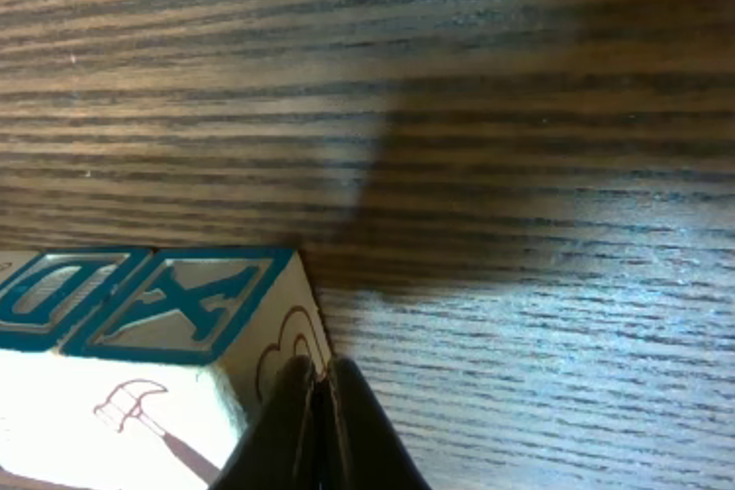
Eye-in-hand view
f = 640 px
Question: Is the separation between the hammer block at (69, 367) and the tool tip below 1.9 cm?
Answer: Nope.

